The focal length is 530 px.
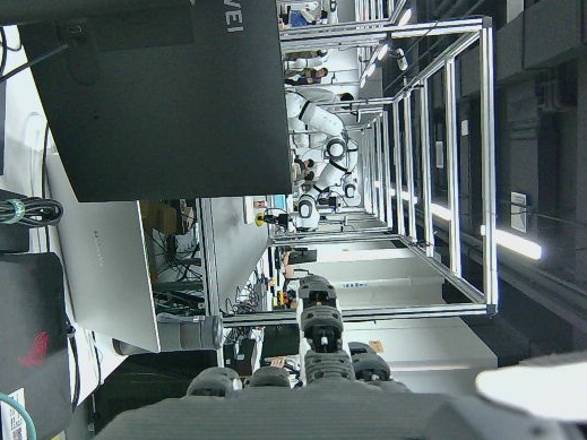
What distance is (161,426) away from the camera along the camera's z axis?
9.5 centimetres

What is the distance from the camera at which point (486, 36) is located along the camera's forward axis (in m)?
2.018

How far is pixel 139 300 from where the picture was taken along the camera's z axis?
82.4cm

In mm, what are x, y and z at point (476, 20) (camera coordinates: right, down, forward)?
(687, -747, 2033)

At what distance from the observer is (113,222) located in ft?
2.667

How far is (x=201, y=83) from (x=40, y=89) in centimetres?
22.5

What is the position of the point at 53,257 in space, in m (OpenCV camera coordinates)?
(-0.358, 0.056, 0.766)

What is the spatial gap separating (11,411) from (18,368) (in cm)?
5.8

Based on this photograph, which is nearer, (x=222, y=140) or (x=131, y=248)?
(x=222, y=140)

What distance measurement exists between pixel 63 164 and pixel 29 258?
139mm

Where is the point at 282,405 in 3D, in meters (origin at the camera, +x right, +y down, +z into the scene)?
(-0.002, 0.035, 0.097)

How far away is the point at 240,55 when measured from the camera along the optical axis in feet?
2.054

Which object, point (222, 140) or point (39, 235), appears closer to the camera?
point (222, 140)

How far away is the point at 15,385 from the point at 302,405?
68.7 centimetres

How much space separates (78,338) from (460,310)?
1576mm

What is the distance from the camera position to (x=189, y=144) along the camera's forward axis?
69.3 centimetres

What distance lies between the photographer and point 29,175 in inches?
31.83

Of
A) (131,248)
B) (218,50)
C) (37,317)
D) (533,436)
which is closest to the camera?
(533,436)

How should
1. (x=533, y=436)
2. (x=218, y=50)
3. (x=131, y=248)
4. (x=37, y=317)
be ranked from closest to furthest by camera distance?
1. (x=533, y=436)
2. (x=218, y=50)
3. (x=37, y=317)
4. (x=131, y=248)

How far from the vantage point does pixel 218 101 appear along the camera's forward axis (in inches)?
25.88

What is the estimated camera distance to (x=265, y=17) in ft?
1.973

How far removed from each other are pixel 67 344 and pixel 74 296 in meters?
0.107

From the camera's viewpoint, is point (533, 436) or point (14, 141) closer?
point (533, 436)
